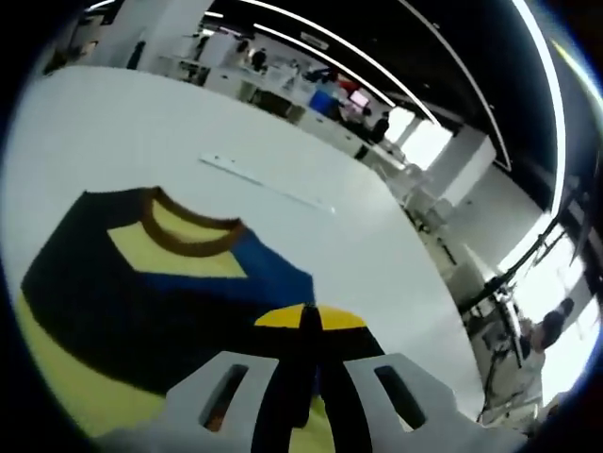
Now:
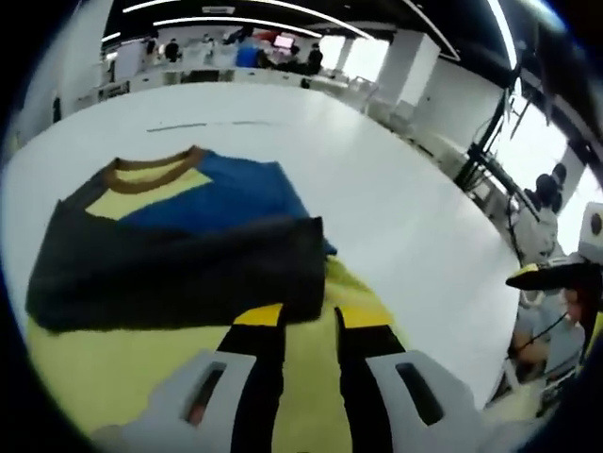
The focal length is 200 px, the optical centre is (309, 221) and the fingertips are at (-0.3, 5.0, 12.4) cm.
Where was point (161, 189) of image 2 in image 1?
[192, 260]
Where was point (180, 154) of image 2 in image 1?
[223, 221]
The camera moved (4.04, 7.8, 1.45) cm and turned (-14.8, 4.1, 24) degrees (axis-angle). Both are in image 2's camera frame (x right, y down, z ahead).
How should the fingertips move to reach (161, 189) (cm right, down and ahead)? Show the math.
Match in image 1: (192, 260)
Lens distortion: too large to triangulate
Estimated depth ≈ 16.9 cm
Right of the camera ≈ -15.8 cm
Down from the camera ≈ -3.5 cm
Offset = (right, down, depth) - fingertips = (-15.8, -3.5, 16.9) - (-0.3, 5.0, 12.4) = (-15.5, -8.5, 4.5) cm
Between the fingers? no
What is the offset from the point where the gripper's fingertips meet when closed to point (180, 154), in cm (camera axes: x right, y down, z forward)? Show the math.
Match in image 1: (223, 221)
Lens distortion: too large to triangulate
Estimated depth ≈ 21.3 cm
Right of the camera ≈ -17.0 cm
Down from the camera ≈ -8.9 cm
Offset = (right, down, depth) - fingertips = (-17.0, -8.9, 21.3) - (-0.3, 5.0, 12.4) = (-16.7, -13.9, 8.9) cm
Between the fingers? no
